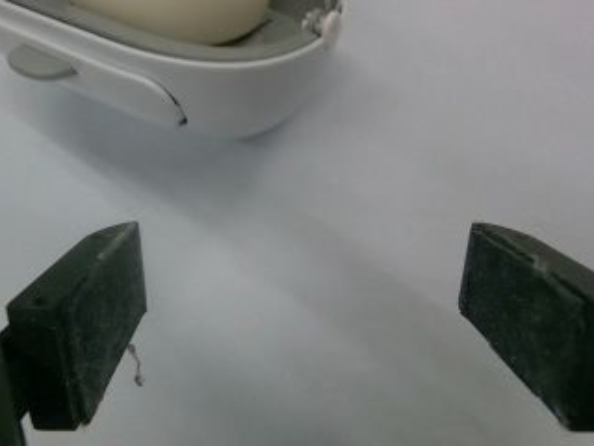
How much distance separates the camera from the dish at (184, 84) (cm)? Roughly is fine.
Roughly 11 cm.
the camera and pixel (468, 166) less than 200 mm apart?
Yes.
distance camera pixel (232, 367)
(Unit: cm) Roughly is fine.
Roughly 13 cm.
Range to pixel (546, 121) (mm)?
Roughly 149 mm.
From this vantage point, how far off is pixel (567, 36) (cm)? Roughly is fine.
Roughly 16 cm.
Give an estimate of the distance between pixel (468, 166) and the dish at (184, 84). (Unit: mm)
Roughly 101 mm.
